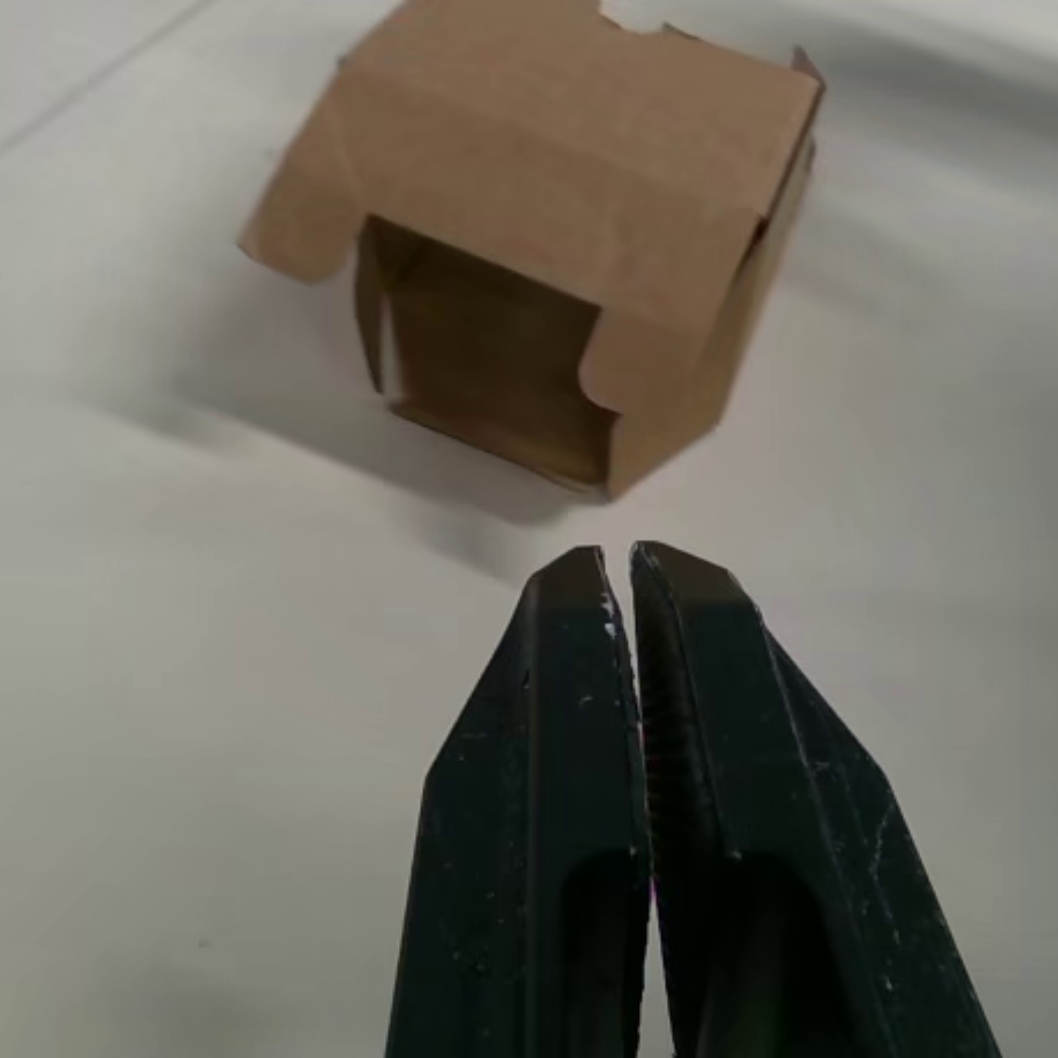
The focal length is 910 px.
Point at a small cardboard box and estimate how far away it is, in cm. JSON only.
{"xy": [560, 190], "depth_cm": 17.9}
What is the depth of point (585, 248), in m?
0.17
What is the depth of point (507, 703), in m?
0.07
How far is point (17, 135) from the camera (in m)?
0.27
